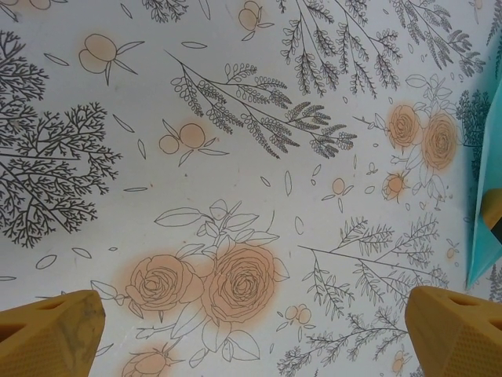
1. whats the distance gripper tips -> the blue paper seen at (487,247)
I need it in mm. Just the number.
256
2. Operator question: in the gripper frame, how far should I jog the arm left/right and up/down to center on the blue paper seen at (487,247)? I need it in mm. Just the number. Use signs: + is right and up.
[197, -82]
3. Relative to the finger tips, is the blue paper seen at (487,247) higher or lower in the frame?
higher
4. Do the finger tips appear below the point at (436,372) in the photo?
no
